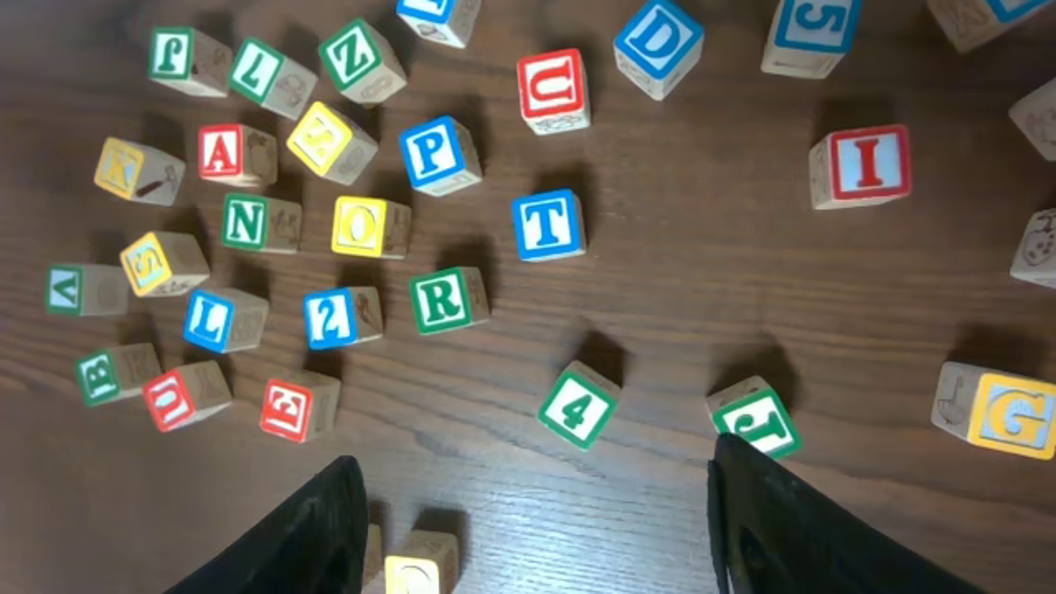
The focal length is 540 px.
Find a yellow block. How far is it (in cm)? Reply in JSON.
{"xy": [1013, 411], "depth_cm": 21.3}
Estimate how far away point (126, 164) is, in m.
0.32
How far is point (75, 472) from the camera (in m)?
0.37
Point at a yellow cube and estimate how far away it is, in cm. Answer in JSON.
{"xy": [372, 221], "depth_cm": 27.9}
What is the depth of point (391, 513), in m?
0.32
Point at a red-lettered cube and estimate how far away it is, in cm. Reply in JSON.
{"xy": [860, 159], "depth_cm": 22.4}
